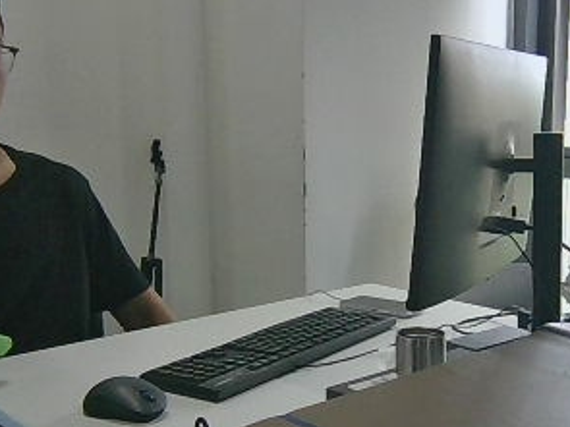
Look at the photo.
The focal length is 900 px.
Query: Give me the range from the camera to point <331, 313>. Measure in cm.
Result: The depth is 151.0 cm.
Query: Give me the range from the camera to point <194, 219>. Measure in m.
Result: Around 2.707 m.
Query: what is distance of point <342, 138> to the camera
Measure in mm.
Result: Point <342, 138> sits about 2513 mm away.
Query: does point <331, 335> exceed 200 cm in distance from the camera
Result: No
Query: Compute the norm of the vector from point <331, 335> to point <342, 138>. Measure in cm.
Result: Estimated: 121.9 cm.
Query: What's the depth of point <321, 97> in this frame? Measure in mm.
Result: It's 2443 mm away.
